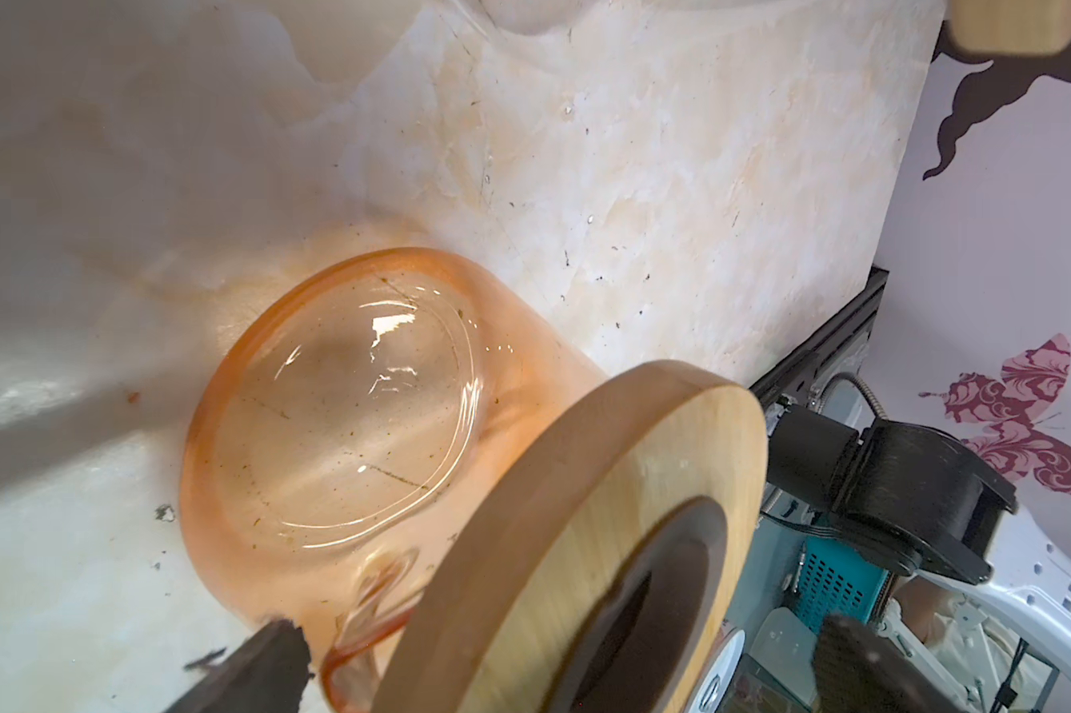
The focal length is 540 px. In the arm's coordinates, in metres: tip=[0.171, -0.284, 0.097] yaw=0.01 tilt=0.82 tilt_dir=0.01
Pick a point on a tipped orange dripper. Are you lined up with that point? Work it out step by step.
Tipped orange dripper: pixel (345, 432)
Where the gripper would land if it went straight down: (316, 442)
Error right in the image ≈ 0.009 m
Error up in the image ≈ 0.000 m
Image right, in the arm's axes = (cos(yaw), sin(yaw)) = (cos(0.01), sin(0.01)) = (1.000, 0.010)
Image up, in the arm's axes = (-sin(yaw), cos(yaw)) = (-0.010, 1.000)
Move = error right × image right + error up × image up = 0.009 × (1.000, 0.010) + 0.000 × (-0.010, 1.000) = (0.009, 0.000) m
Goal = tip + move = (0.171, -0.284) + (0.009, 0.000) = (0.180, -0.284) m
Length of the move = √(0.009² + 0.000²) = 0.009 m
Lined up (within 0.02 m)? 0.009 < 0.02, so yes
